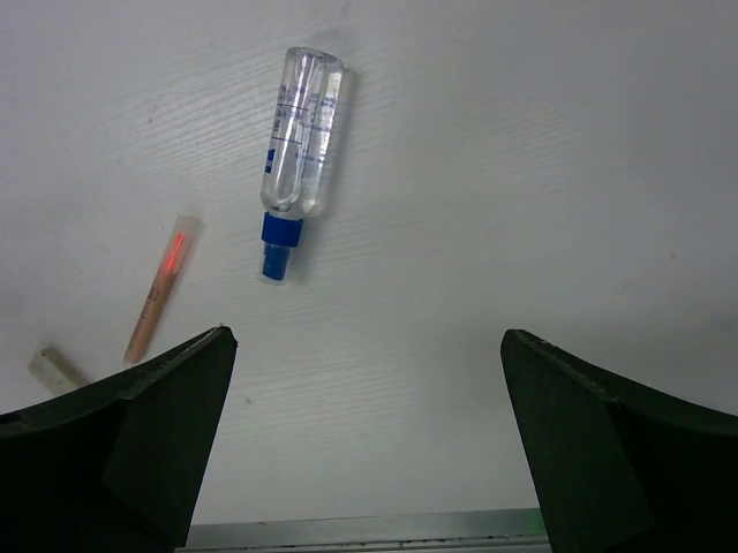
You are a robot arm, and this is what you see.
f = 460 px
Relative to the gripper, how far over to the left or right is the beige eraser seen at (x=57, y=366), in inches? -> 9.0in to the left
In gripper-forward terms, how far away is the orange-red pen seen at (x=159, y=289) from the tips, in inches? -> 4.3in
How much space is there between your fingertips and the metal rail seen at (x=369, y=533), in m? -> 0.223m
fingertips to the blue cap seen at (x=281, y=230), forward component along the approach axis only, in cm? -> 10.5cm
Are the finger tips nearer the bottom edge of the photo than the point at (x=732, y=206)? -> Yes
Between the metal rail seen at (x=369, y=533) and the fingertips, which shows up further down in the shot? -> The metal rail seen at (x=369, y=533)
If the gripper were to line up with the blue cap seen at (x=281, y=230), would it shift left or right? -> Left
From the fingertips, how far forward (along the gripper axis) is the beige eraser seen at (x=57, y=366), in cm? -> 8.3cm
